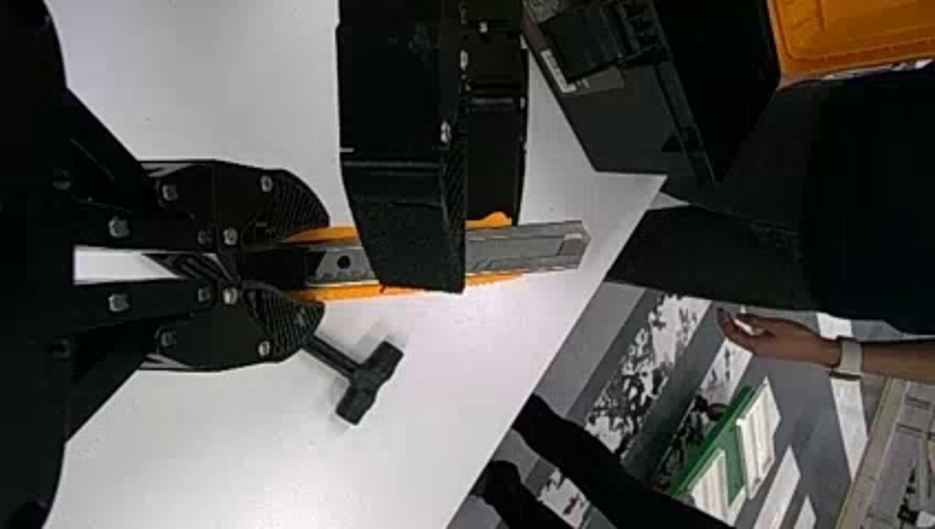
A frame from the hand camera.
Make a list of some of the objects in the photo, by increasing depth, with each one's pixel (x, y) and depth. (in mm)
1. black plastic box: [675, 89], 396 mm
2. orange plastic bin: [814, 38], 507 mm

